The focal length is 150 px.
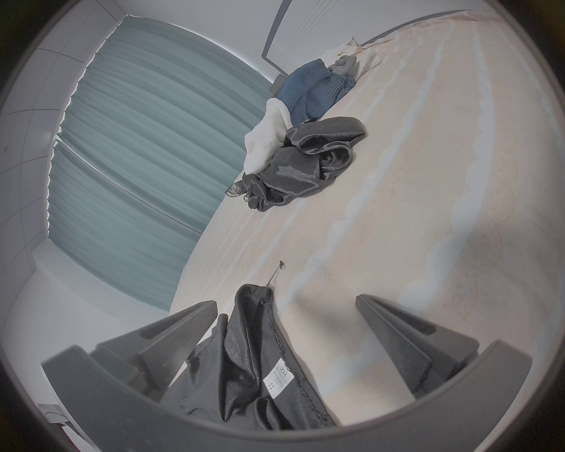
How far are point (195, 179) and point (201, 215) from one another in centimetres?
39.1

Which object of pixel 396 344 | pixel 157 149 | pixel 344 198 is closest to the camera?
pixel 396 344

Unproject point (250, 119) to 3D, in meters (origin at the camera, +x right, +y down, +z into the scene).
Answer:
(-0.307, -1.037, 1.279)

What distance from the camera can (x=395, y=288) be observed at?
69 mm

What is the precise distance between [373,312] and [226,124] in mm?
1642

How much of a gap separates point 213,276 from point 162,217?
1.534 meters

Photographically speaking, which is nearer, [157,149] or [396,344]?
[396,344]

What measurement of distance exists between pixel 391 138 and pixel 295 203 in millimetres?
137

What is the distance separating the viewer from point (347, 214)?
0.124 metres

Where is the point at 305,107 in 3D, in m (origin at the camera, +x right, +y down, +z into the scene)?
(0.050, -0.258, 0.279)

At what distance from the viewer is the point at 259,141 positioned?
26.2cm

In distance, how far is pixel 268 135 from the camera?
0.252m

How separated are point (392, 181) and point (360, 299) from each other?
91 millimetres

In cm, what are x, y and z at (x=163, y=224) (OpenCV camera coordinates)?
(-130.2, -1.7, 141.6)

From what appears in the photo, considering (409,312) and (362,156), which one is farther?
(362,156)

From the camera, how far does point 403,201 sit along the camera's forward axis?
8.7cm

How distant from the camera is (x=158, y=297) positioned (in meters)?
1.736

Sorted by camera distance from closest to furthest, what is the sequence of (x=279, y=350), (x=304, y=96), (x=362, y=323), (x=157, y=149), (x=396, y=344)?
1. (x=396, y=344)
2. (x=362, y=323)
3. (x=279, y=350)
4. (x=304, y=96)
5. (x=157, y=149)

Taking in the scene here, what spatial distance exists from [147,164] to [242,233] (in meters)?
1.592

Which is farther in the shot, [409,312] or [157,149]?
[157,149]

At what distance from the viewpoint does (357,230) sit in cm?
10.9

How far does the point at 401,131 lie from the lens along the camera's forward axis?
0.109m

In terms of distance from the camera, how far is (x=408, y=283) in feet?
0.212
